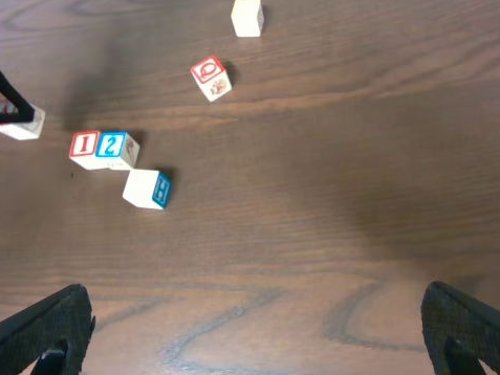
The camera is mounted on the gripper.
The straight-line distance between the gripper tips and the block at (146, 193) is 24 centimeters.
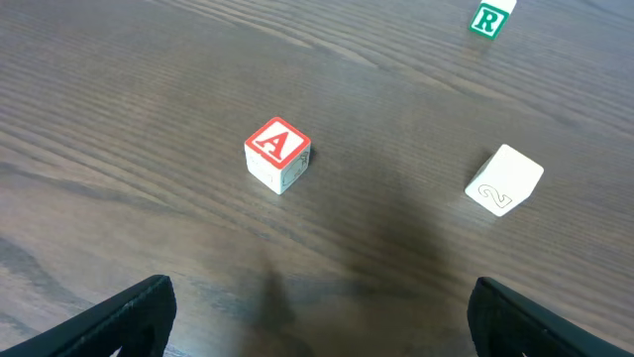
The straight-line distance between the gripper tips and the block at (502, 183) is 16 centimeters.
